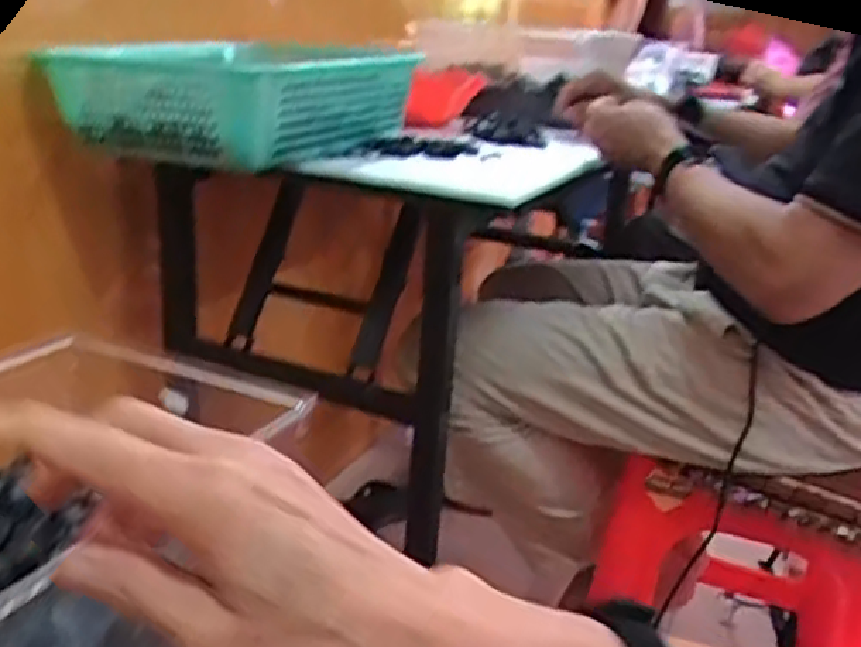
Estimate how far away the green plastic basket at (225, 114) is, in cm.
97.5
